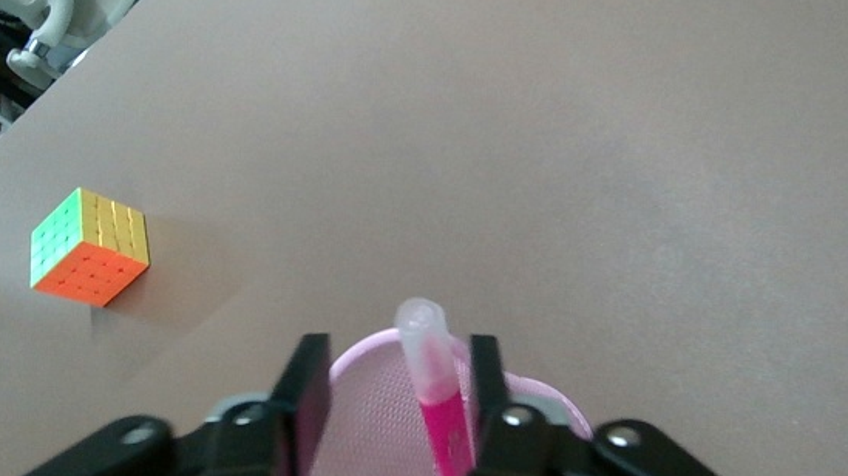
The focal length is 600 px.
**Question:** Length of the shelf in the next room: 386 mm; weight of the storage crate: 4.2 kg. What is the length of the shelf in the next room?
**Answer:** The shelf in the next room is 386 mm long.

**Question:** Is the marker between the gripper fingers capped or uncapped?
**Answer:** The marker appears capped, with a clear, pale cap on its upper end.

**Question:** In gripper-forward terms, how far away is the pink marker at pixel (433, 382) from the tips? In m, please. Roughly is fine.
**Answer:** around 0.02 metres

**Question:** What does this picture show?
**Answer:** It shows a gripper's view of a plain tabletop with a colourful puzzle cube, a pink marker and a pink mesh holder.

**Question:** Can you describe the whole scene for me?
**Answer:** A robot gripper with two black fingers reaches in from the bottom edge, with a pink marker between the fingers and a pink mesh holder behind them. A solved-looking puzzle cube with green, yellow and orange faces sits to the left on a plain greyish-brown surface. Some white equipment is partly visible in the top left corner.

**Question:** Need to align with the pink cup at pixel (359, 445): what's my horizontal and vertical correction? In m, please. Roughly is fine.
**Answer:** left by 0.02 metres / down by 0.05 metres

